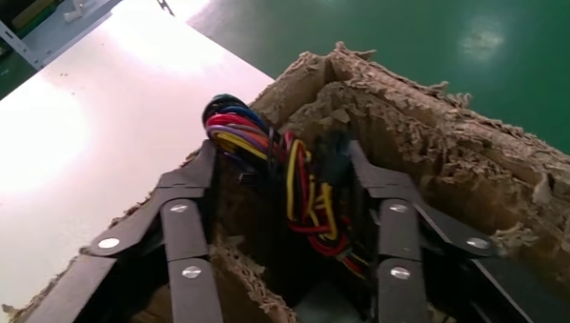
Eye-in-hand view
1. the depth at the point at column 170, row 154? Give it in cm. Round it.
roughly 58 cm
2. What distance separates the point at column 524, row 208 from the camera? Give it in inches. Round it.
roughly 6 in
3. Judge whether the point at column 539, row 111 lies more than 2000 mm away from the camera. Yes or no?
no
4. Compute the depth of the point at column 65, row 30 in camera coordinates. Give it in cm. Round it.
roughly 136 cm
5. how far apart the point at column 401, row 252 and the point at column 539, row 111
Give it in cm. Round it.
roughly 131 cm
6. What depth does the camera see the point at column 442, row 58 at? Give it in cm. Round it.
roughly 140 cm
